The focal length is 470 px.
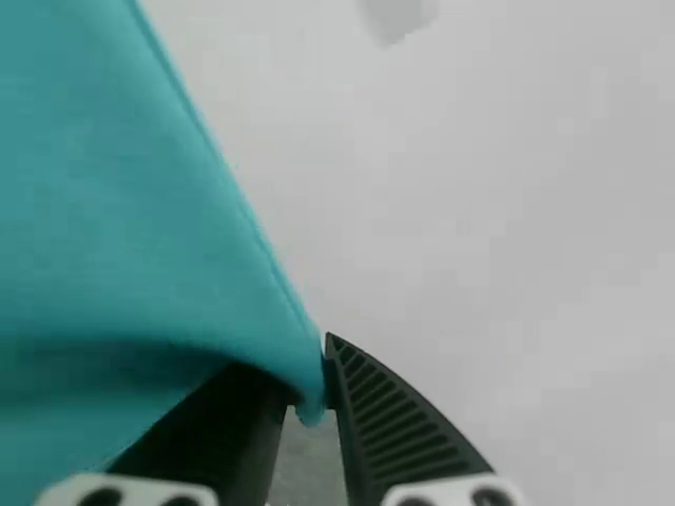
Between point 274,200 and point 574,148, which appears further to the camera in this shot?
point 274,200

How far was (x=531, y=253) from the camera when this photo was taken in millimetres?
469

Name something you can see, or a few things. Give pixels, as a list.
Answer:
- teal hem (104, 211)

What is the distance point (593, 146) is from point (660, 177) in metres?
0.064

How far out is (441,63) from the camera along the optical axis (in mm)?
471

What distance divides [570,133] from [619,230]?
0.101m

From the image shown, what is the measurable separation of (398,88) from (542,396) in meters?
0.340

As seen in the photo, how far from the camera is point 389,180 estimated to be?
1.647ft

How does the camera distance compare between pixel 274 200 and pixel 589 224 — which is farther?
pixel 274 200

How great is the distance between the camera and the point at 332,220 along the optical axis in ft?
1.707

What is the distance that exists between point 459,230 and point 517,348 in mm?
131

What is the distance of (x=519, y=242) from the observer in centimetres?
47.0

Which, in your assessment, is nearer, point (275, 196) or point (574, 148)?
point (574, 148)

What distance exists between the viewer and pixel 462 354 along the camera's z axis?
19.43 inches

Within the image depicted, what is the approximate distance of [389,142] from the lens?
1.634 ft

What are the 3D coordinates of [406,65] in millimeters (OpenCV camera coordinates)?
(58, -187, 475)

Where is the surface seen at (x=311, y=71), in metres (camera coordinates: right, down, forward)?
(-0.036, -0.182, 0.475)

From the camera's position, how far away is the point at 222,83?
1.571 ft
